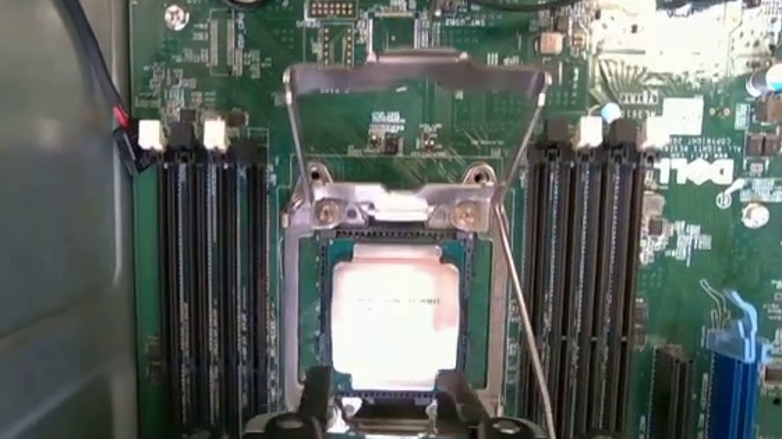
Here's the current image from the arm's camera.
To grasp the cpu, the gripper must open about 43 mm.
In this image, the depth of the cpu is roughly 184 mm.
